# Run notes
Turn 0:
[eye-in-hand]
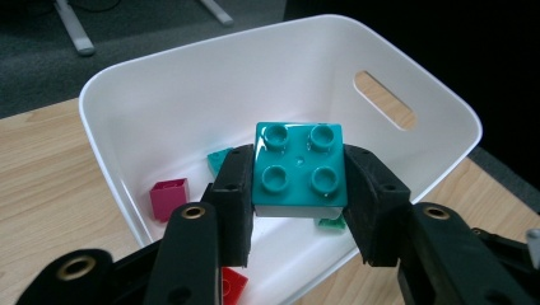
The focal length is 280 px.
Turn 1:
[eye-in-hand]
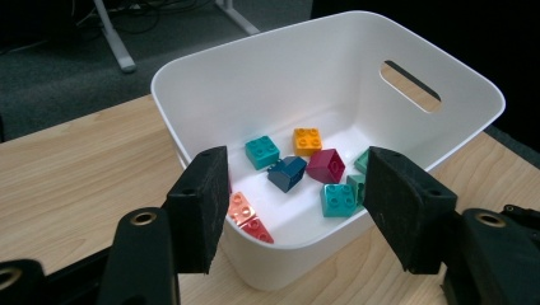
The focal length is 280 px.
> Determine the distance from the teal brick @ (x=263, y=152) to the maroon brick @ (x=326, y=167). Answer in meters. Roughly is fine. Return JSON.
{"estimate_m": 0.07}
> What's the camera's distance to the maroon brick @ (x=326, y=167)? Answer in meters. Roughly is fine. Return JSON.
{"estimate_m": 0.31}
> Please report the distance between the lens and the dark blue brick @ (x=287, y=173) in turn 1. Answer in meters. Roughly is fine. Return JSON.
{"estimate_m": 0.30}
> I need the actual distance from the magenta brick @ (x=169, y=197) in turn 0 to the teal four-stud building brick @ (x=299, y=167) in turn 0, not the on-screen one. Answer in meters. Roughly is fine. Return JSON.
{"estimate_m": 0.20}
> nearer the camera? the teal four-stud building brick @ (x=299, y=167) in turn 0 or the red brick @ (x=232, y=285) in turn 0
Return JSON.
{"estimate": "teal four-stud building brick"}
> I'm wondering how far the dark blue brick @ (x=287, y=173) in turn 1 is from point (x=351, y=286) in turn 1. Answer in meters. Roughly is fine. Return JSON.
{"estimate_m": 0.13}
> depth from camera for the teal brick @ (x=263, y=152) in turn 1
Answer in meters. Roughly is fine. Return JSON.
{"estimate_m": 0.32}
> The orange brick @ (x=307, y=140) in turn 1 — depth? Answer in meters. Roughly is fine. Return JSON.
{"estimate_m": 0.35}
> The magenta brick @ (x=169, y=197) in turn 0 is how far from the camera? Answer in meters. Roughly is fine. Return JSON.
{"estimate_m": 0.26}
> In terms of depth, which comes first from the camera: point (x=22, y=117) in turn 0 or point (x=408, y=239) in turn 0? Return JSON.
{"estimate": "point (x=408, y=239) in turn 0"}
